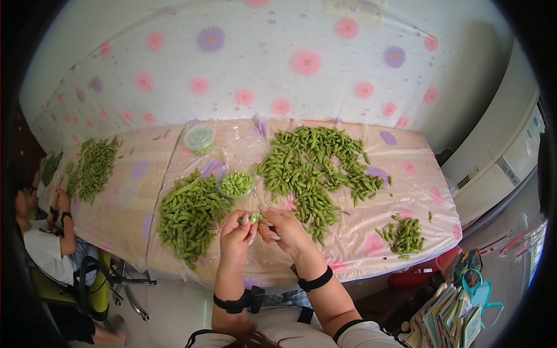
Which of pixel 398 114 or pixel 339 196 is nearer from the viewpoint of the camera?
pixel 339 196

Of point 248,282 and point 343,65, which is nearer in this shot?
point 248,282

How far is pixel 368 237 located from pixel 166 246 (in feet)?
1.947

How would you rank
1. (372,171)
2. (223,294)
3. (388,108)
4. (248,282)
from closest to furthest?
(223,294), (248,282), (372,171), (388,108)

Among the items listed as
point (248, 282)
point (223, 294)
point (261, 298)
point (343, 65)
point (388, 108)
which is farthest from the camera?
point (388, 108)

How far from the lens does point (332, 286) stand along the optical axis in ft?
0.984

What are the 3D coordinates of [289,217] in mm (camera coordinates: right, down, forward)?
(17, 83, 326)

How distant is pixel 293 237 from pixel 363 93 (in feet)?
1.959

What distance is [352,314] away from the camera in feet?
0.871

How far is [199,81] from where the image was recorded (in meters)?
0.543

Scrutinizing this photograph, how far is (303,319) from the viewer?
320 mm

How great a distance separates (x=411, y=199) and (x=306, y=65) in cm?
60.7

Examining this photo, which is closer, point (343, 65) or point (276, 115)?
point (343, 65)

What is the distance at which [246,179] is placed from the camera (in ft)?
1.678

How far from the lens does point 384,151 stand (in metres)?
0.645

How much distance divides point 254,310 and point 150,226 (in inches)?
16.07

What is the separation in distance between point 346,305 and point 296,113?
0.666m

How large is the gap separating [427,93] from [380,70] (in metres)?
0.318

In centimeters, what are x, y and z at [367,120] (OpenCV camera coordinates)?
(39.1, -23.7, 71.4)

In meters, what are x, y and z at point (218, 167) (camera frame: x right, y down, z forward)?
(-0.206, -0.018, 0.573)

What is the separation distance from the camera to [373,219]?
48.6 cm

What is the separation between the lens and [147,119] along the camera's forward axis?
65.8cm

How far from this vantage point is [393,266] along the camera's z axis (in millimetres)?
401
